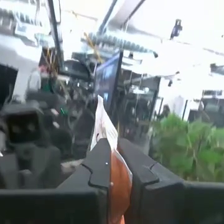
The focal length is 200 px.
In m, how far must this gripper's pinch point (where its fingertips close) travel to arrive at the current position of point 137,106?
5.063

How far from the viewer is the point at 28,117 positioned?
9.42 inches

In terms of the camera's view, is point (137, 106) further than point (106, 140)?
Yes

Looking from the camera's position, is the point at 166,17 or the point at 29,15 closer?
the point at 166,17

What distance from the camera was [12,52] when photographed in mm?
4618

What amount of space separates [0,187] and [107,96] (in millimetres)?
831

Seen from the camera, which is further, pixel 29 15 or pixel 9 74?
pixel 9 74

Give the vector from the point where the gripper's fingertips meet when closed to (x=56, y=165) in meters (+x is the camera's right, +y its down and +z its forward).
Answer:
(-0.062, 0.040, 0.111)

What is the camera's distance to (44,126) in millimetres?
248

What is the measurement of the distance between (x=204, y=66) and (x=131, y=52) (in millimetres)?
1675

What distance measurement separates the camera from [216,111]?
15.712ft

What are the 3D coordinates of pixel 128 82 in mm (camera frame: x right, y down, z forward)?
(396, -738, 5116)

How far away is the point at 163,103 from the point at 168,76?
0.663 meters

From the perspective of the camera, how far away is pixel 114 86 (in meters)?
0.941

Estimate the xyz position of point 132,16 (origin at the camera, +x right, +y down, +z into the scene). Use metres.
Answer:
(0.392, -1.842, 3.941)

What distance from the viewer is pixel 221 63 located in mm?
4572

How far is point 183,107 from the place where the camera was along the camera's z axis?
194.81 inches

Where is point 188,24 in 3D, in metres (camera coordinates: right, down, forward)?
(1.394, -1.611, 3.827)

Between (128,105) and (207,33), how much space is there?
2.244 metres

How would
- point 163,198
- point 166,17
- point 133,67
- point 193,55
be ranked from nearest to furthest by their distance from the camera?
point 163,198 < point 166,17 < point 193,55 < point 133,67

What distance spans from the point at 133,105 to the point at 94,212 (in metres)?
5.136

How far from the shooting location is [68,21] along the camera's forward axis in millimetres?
4116

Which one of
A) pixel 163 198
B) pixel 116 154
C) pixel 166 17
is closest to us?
pixel 163 198

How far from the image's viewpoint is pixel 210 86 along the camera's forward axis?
4.815 metres

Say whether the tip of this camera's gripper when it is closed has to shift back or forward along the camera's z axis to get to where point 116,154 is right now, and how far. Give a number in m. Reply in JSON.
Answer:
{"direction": "back", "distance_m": 0.021}

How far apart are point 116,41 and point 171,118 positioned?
427.7 cm

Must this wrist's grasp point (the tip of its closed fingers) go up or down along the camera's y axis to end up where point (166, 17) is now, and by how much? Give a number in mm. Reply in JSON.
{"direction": "up", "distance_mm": 1744}
